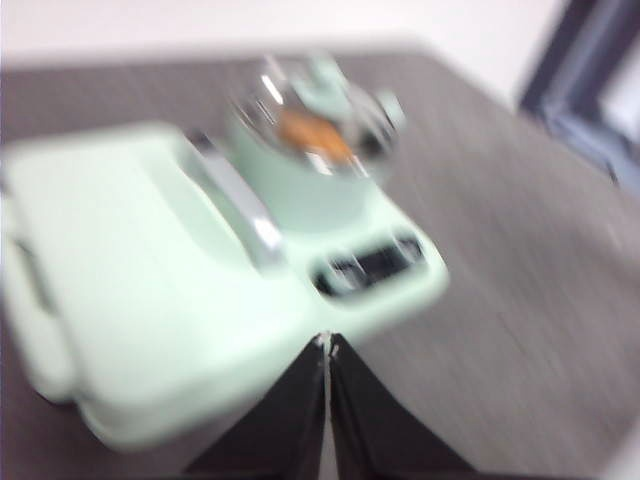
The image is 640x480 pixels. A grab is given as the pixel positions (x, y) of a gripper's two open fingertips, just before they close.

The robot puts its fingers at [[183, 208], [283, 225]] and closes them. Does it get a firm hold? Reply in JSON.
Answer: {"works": true}

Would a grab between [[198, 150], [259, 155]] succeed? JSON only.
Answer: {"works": false, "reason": "slips"}

